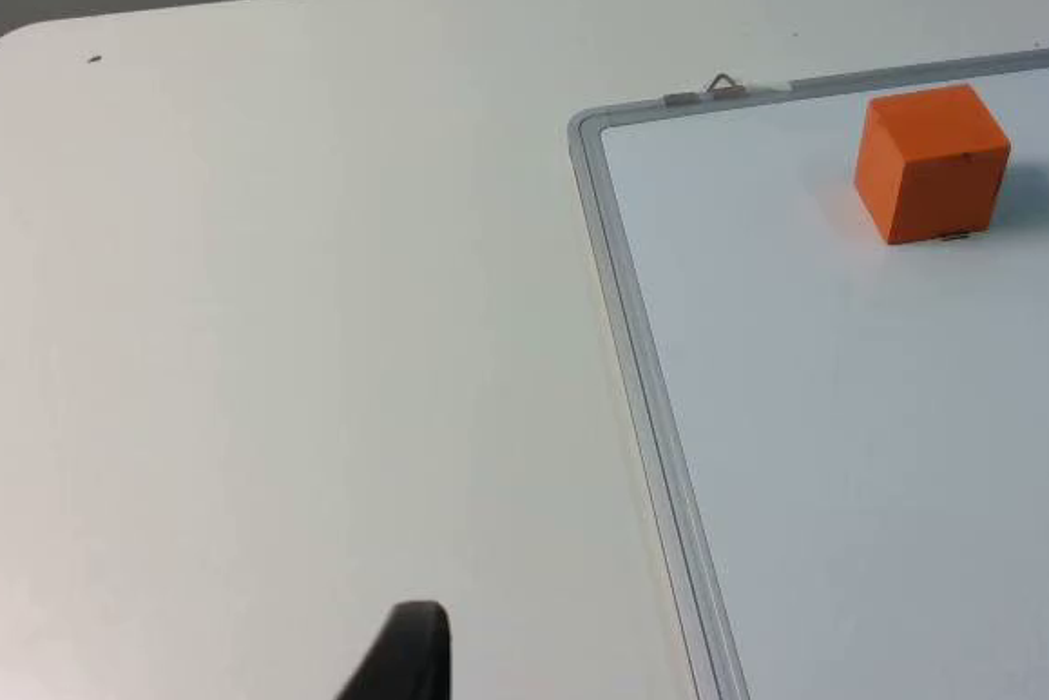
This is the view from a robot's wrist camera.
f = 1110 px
1. Give your best guess for how wide the orange cube is. Use inches.
2.9
2. For the small metal clip and the orange cube, whose distance to the camera is larger?
small metal clip
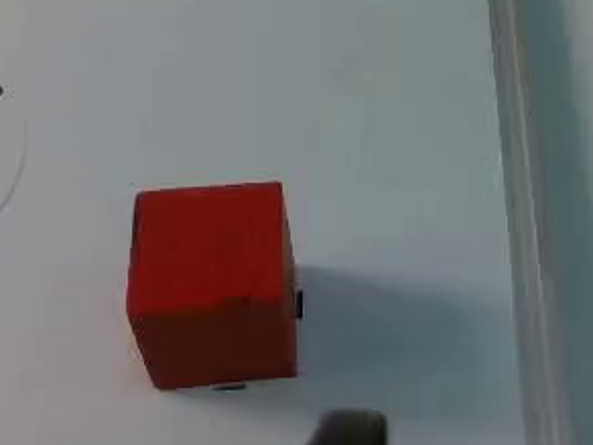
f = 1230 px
3. Give your best guess for how wide the red cube is. Use inches.
2.0
